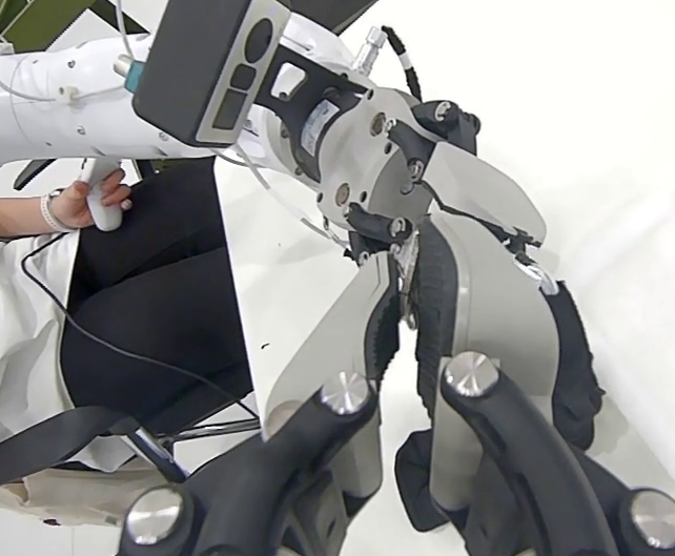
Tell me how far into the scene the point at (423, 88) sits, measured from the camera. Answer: 18.2 inches.
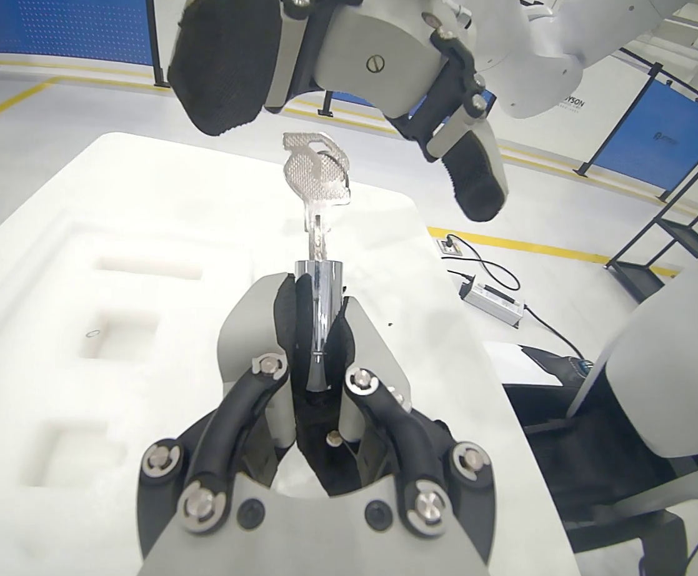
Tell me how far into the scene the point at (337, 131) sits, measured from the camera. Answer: 100.7 inches.
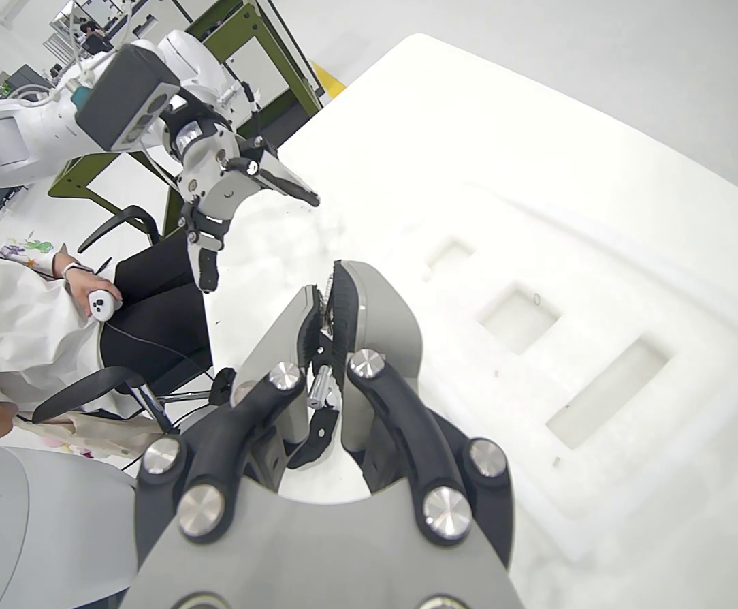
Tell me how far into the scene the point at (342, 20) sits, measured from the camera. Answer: 83.4 inches.
